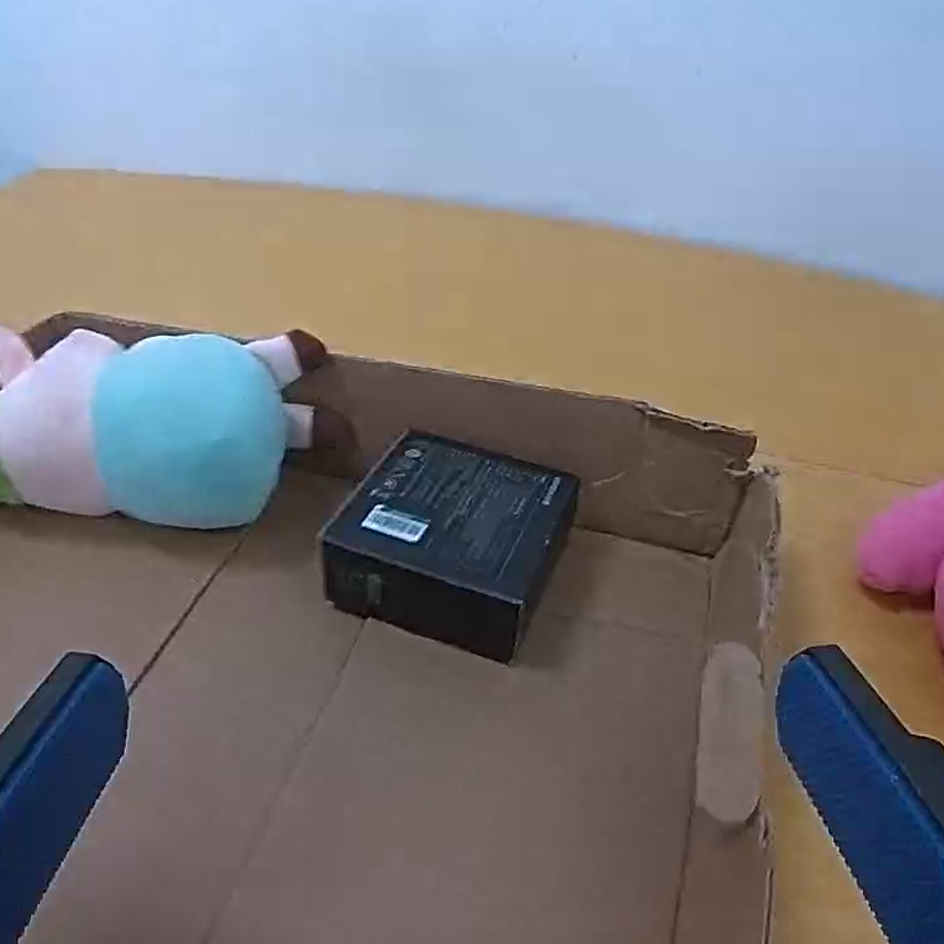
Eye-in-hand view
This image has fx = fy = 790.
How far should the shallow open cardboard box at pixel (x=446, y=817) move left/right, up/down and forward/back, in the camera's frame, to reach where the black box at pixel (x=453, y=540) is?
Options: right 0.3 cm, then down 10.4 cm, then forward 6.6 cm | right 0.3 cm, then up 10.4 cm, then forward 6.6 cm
right 0.3 cm, then up 10.4 cm, then forward 6.6 cm
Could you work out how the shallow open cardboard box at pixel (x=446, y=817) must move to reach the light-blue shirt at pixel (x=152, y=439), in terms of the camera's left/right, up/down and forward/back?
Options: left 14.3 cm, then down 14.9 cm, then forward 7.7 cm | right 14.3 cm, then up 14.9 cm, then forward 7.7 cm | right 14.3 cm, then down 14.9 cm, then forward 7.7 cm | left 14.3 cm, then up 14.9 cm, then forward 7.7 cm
left 14.3 cm, then up 14.9 cm, then forward 7.7 cm
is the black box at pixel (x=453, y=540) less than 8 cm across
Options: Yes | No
No
